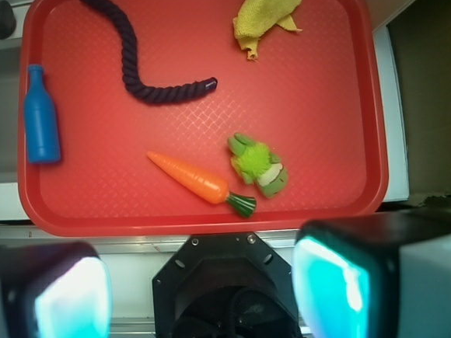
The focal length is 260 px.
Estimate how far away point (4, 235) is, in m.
0.299
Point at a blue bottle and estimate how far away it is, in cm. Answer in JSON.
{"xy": [40, 117], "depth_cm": 26.5}
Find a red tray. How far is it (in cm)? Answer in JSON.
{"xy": [317, 210], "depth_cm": 28.8}
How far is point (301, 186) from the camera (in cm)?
29.1
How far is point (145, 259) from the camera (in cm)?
29.3
